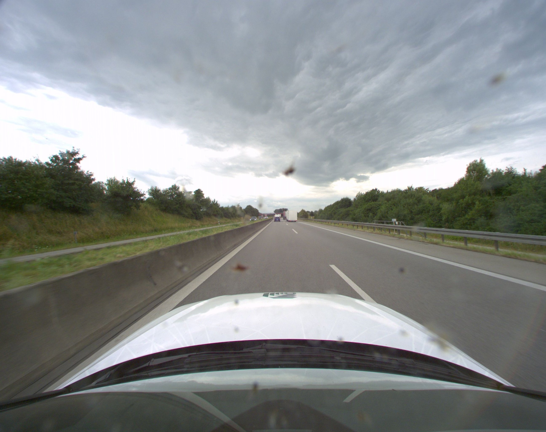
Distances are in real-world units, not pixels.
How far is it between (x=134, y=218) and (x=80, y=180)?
9.93m

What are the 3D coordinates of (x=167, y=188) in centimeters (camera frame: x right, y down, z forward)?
(-2440, -571, 4547)

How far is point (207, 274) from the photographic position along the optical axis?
5412 millimetres

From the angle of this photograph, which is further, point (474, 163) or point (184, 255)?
point (474, 163)

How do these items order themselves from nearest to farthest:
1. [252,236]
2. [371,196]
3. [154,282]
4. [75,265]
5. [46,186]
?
[75,265], [154,282], [252,236], [46,186], [371,196]

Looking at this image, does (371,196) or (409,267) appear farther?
(371,196)

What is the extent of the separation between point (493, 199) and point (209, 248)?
3852 cm

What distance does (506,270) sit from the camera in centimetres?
536

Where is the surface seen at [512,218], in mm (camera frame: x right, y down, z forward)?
(26250, 398, 22746)

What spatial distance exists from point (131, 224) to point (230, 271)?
29924 millimetres

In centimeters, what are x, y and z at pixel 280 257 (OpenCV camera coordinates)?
(15, 155, 756)

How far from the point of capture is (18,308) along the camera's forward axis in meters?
2.02

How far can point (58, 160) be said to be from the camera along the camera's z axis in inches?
895

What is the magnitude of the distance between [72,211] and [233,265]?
94.0ft

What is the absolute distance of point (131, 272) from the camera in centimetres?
354

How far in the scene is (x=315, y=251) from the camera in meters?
8.57

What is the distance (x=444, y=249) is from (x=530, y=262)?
2447 millimetres

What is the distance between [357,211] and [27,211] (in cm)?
6826

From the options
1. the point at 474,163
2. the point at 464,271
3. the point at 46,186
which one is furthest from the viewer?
the point at 474,163

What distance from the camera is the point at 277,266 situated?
20.0 feet

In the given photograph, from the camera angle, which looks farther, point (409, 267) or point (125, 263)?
point (409, 267)

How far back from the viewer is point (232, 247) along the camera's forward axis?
10.2 m

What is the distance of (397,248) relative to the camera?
8.94 meters
